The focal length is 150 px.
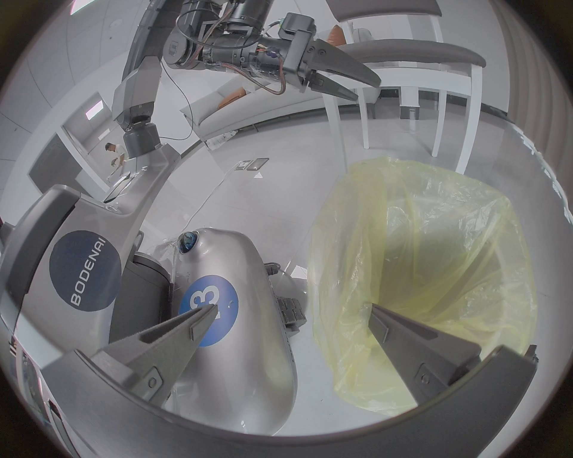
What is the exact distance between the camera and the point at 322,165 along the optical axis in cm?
70.8

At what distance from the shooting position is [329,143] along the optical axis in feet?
2.71

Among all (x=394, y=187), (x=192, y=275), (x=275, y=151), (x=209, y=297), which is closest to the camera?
(x=394, y=187)

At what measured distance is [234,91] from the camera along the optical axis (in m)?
1.37

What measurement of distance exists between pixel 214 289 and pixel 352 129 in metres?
1.11

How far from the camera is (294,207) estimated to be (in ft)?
1.98

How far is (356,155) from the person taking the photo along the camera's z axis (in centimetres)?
67.0

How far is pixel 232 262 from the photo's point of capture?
22.5 centimetres

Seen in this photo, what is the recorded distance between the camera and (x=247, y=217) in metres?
0.67

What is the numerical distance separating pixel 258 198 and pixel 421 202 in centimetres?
65.6

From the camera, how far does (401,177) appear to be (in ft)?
0.51

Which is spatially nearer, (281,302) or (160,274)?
(160,274)

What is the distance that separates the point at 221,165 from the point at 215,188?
38.5cm

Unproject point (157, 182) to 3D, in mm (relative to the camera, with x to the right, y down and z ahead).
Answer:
(-232, -85, 222)

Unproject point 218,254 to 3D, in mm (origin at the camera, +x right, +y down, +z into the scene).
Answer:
(-110, 40, 236)

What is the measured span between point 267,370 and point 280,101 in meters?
1.50

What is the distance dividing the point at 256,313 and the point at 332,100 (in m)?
0.46

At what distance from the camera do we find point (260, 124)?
172.0cm

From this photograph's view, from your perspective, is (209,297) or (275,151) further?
(275,151)

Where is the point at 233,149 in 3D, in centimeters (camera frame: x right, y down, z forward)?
(-53.3, -81.7, 142.6)

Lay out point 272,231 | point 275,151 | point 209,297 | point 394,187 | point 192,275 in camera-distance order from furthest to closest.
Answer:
point 275,151
point 272,231
point 192,275
point 209,297
point 394,187

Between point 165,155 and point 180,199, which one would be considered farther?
point 180,199

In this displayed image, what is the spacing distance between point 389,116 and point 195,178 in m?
1.72
